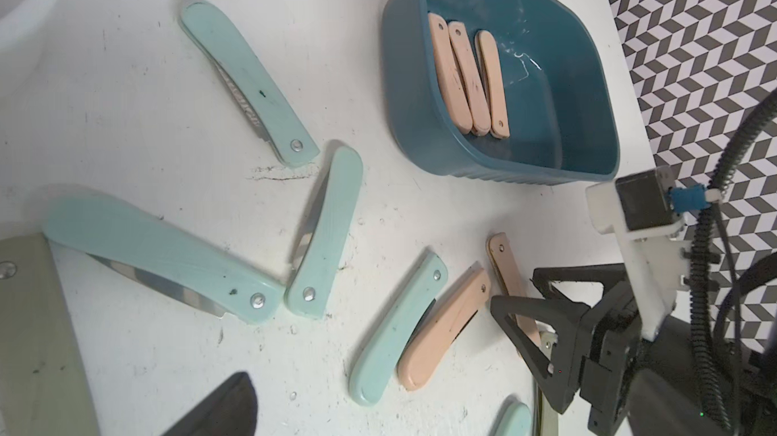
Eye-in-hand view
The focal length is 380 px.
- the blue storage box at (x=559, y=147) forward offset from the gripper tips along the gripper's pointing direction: 33 centimetres
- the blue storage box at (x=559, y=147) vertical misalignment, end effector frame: Down: 9 centimetres
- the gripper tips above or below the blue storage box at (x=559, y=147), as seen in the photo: Below
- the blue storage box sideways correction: Right: 15 centimetres
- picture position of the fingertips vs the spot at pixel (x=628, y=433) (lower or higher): Higher
